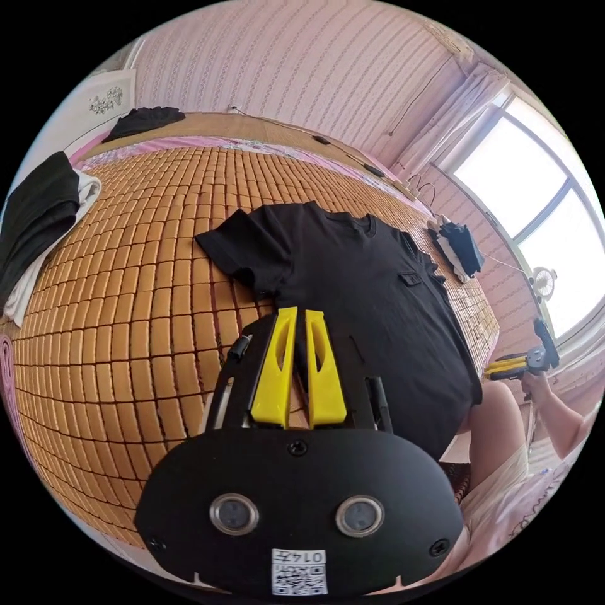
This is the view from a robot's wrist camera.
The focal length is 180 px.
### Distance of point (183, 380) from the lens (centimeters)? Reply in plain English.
Along the camera's viewing axis, point (183, 380) is 12.7 cm out.

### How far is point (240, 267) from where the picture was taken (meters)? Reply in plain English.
Along the camera's viewing axis, point (240, 267) is 0.200 m out.

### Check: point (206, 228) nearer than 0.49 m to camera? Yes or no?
yes

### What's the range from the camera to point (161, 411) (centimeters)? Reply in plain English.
The camera sees point (161, 411) at a depth of 10.7 cm.

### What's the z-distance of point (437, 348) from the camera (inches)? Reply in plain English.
In this image, the depth of point (437, 348) is roughly 11.3 in.

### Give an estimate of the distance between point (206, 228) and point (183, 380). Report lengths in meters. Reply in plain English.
Taking depth into account, point (206, 228) and point (183, 380) are 0.193 m apart.

